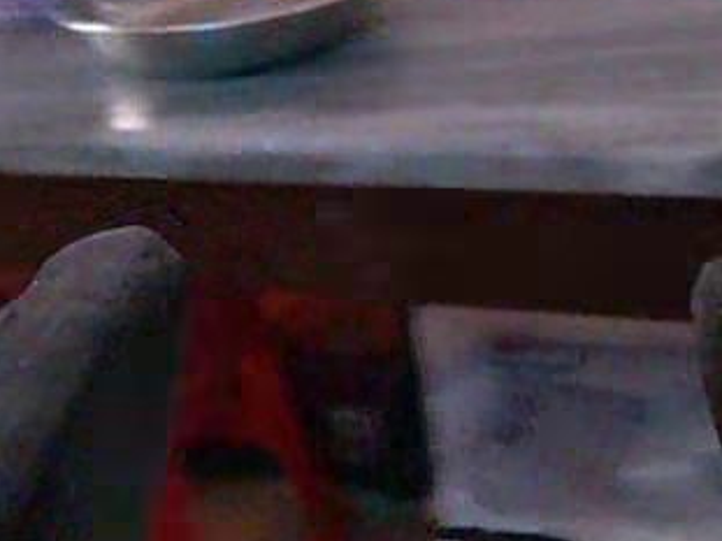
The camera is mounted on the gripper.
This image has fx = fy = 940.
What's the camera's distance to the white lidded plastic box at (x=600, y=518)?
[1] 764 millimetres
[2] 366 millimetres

1

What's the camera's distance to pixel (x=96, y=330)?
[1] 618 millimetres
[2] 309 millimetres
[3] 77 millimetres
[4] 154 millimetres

3

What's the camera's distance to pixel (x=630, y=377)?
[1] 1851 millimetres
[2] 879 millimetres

2

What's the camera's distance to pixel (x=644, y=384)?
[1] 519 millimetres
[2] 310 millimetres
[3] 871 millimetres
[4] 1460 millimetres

3

